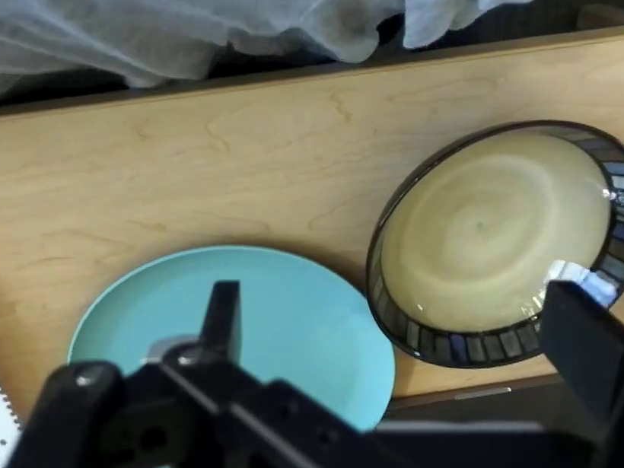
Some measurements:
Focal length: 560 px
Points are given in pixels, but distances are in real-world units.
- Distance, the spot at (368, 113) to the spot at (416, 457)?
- About 31.2cm
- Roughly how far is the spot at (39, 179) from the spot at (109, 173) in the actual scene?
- About 4.6cm
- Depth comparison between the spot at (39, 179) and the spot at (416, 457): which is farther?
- The spot at (39, 179)
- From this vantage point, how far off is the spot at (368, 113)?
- About 37.8cm
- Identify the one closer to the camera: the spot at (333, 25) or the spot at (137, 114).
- The spot at (333, 25)
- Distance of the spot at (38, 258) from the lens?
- About 39.6cm
